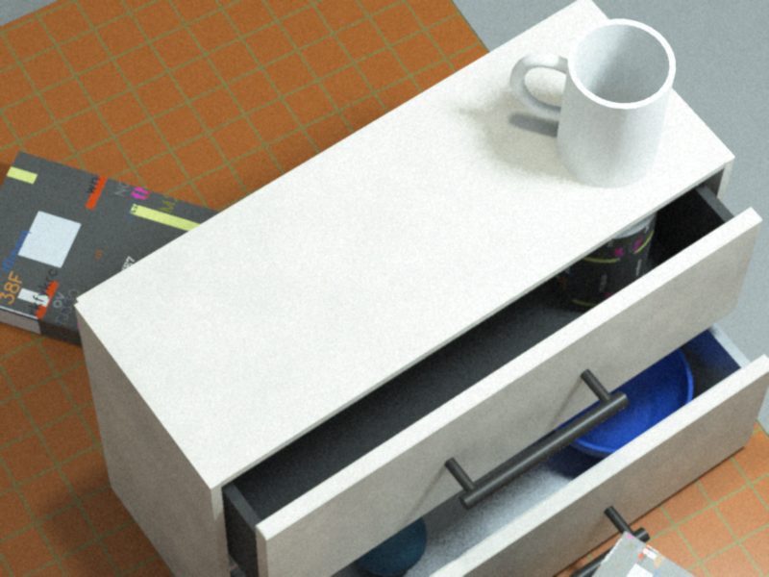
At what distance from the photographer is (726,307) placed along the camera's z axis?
1.701 m

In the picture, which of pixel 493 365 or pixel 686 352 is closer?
pixel 493 365

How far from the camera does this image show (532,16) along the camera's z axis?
9.644ft

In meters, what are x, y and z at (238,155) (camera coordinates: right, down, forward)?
(-0.118, -0.108, 1.949)

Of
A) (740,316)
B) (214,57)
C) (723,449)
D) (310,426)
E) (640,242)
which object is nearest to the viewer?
(310,426)

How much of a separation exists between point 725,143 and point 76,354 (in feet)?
3.954

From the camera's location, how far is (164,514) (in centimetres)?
167.5

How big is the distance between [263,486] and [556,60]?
354 mm

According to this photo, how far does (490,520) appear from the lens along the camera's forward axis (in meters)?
1.786

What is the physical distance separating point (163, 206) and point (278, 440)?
1.404 ft

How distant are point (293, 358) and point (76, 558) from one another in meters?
0.329

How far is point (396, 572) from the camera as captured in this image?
173.5 cm

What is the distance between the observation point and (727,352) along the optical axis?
1744mm

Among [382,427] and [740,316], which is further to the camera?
[740,316]

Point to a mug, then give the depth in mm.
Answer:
(595, 124), 1544 mm

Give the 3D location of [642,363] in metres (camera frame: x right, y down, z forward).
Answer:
(0.180, 0.052, 1.681)

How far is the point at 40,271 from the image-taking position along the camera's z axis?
6.116 feet

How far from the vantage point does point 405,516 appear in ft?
5.307
